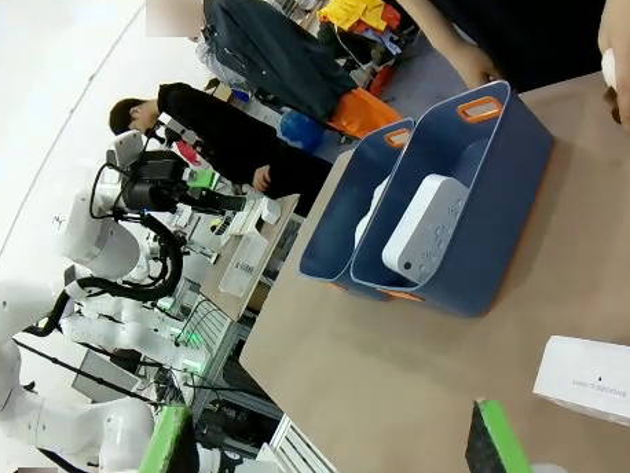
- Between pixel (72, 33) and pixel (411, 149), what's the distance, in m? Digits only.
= 4.53
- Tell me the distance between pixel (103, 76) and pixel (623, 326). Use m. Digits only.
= 4.75
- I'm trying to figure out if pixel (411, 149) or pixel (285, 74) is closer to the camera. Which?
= pixel (411, 149)
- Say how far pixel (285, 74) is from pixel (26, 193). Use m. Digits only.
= 3.20
